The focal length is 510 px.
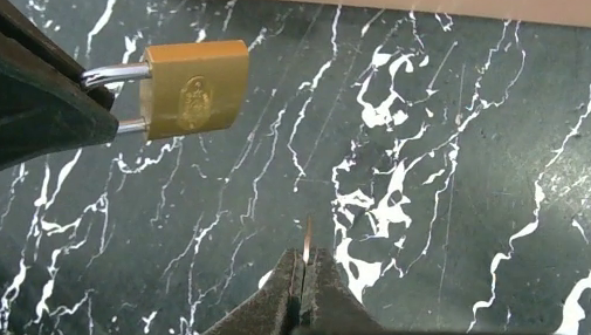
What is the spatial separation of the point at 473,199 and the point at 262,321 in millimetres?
173

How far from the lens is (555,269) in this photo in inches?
8.43

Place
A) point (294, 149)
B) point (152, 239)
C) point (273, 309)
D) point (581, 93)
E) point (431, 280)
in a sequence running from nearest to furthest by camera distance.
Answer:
point (273, 309) → point (581, 93) → point (431, 280) → point (294, 149) → point (152, 239)

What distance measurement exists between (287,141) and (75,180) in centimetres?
17.7

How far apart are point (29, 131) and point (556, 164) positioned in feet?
0.70

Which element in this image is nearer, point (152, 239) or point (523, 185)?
point (523, 185)

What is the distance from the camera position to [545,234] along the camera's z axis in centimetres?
21.8

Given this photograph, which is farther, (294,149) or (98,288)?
(98,288)

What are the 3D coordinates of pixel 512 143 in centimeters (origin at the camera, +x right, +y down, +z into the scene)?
(10.1, -1.1, 23.1)

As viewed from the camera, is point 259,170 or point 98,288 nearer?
point 259,170

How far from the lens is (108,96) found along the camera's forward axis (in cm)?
20.1

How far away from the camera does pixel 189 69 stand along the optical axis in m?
0.20

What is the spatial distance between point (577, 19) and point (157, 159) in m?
0.25

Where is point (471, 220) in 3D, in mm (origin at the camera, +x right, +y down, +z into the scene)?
(84, 25, 235)

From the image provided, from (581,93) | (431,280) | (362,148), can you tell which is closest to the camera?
(581,93)

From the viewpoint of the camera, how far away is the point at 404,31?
26.5cm

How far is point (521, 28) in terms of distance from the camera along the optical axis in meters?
0.23

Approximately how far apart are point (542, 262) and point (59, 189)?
33.0 centimetres

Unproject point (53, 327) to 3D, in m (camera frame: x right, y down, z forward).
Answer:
(-0.174, 0.116, 0.371)

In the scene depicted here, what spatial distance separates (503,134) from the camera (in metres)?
0.23

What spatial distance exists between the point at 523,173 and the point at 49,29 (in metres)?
0.36

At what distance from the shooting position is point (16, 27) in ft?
0.54

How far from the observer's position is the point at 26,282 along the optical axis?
391 millimetres
